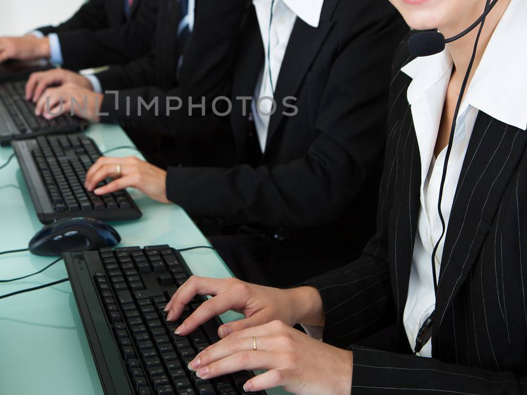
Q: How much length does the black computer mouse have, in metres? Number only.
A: 0.1
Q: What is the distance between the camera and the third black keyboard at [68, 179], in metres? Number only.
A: 1.5
